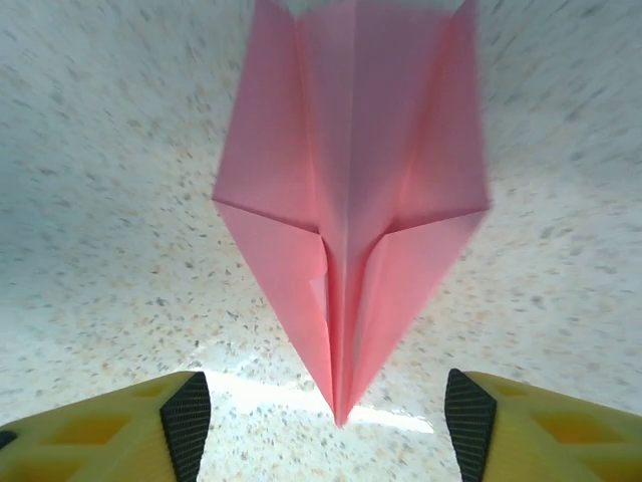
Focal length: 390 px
**Question:** What's the camera depth reading for the spot at pixel (33, 329), in cm?
**Answer:** 22.1 cm

**Question:** What's the camera depth reading for the spot at pixel (257, 183), in cm?
**Answer:** 17.5 cm

**Question:** What's the camera depth reading for the spot at pixel (141, 290), in cm?
**Answer:** 21.0 cm

**Question:** What's the camera depth reading for the spot at pixel (626, 217), in cm?
**Answer:** 17.6 cm

